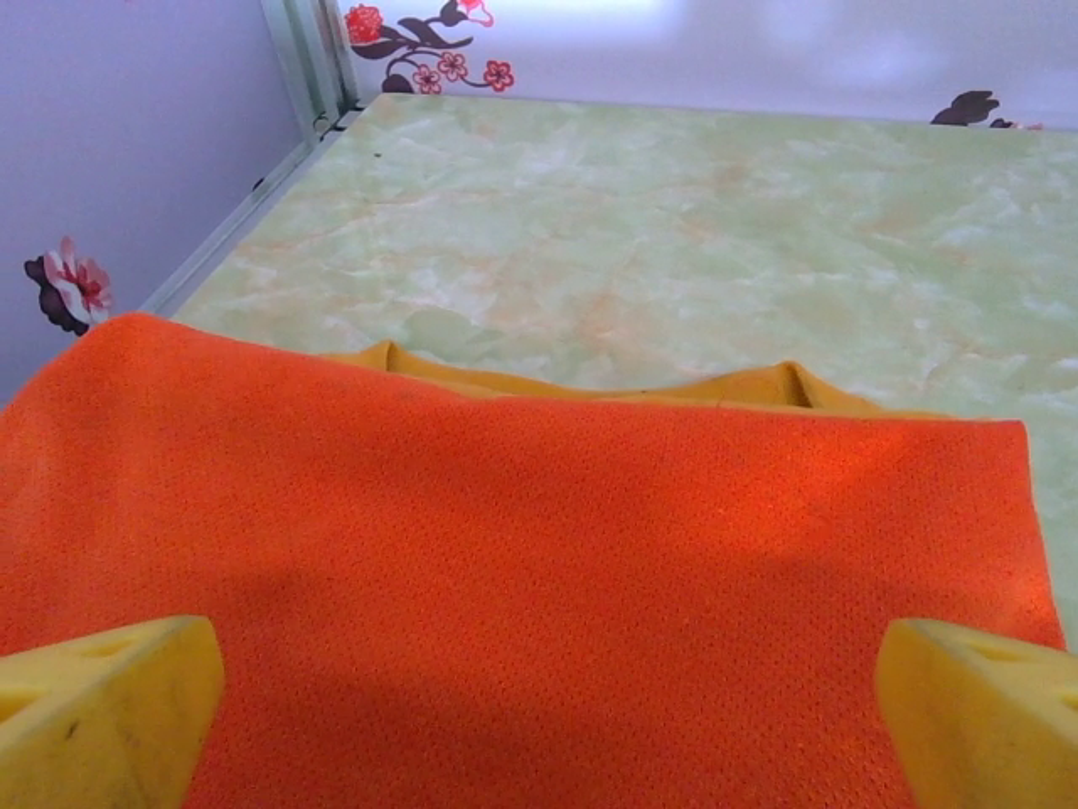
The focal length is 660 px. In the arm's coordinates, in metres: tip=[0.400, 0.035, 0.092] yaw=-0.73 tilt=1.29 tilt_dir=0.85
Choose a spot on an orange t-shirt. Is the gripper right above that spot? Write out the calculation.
Orange t-shirt: at (507, 558)
Where the gripper would land: (551, 678)
Offset right in the picture: about -0.009 m
Offset up in the picture: about 0.023 m
Picture right, in the arm's axes = (cos(yaw), sin(yaw)) = (cos(-0.73), sin(-0.73)) = (0.745, -0.667)
Picture up, in the arm's axes = (-sin(yaw), cos(yaw)) = (0.667, 0.745)
Move = offset right * picture right + offset up * picture up = -0.009 * (0.745, -0.667) + 0.023 * (0.667, 0.745) = (0.009, 0.023) m
Target = tip + move = (0.400, 0.035) + (0.009, 0.023) = (0.409, 0.058) m
Distance to move = sqrt(0.009^2 + 0.023^2) = 0.025 m
Lined up (within 0.02 m)? 0.025 >= 0.02, so no
